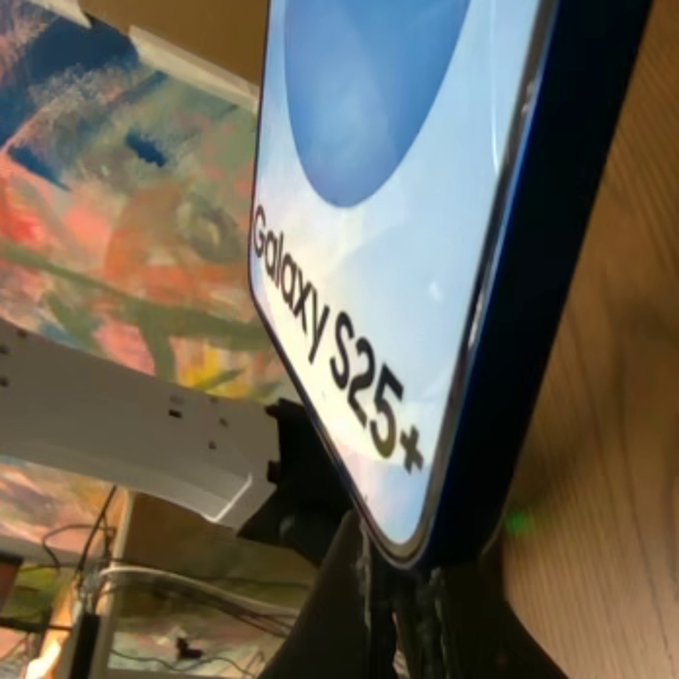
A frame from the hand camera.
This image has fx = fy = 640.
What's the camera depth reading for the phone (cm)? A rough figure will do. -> It's 6 centimeters away.
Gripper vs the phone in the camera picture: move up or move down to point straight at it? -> Camera frame says up.
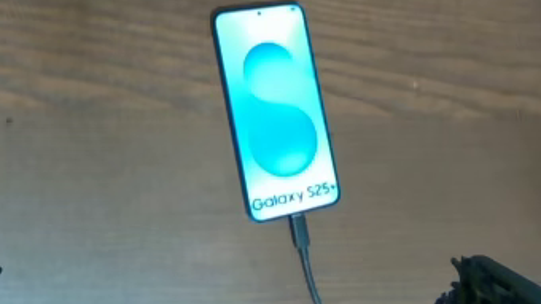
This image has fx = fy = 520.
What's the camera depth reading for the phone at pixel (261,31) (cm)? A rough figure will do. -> It's 39 centimeters away.
